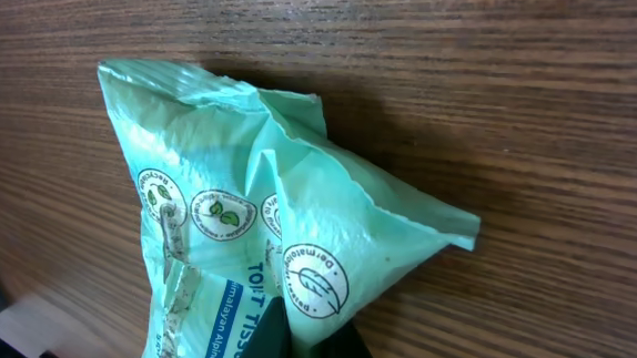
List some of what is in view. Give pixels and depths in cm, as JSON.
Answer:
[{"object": "tissue pack", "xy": [233, 227], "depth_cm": 8.2}]

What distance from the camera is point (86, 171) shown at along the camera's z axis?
0.146 metres

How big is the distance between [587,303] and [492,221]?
0.026 meters

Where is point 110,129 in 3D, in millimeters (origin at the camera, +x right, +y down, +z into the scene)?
(-74, -18, 125)

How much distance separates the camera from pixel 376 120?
0.081m

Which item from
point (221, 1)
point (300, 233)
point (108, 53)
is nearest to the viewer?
point (300, 233)

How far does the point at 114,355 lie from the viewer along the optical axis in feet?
0.768

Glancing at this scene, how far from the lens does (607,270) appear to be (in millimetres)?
73

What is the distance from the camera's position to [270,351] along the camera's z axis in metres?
0.064

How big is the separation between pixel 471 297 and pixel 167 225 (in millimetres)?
77

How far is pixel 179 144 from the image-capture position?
7.6 centimetres

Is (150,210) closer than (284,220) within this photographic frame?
No

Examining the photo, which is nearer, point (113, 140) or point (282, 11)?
point (282, 11)

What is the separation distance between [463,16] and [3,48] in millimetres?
163

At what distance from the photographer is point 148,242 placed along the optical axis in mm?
98

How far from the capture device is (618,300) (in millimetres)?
74

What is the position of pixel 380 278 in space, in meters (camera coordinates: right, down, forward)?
(0.011, 0.018, 0.064)

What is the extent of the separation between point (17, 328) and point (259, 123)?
41.1 centimetres
